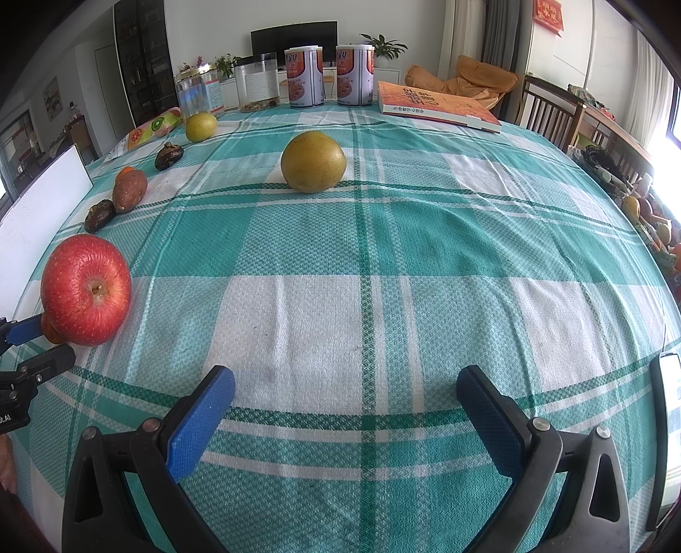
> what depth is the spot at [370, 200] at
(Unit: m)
Roughly 0.188 m.
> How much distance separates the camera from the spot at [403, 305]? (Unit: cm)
It's about 13.2 cm away.
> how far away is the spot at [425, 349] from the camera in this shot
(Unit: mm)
Around 118 mm.
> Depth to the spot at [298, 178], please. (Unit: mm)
173 mm.
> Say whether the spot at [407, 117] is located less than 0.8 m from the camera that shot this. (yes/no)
Yes.
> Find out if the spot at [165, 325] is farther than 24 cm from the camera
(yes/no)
No.
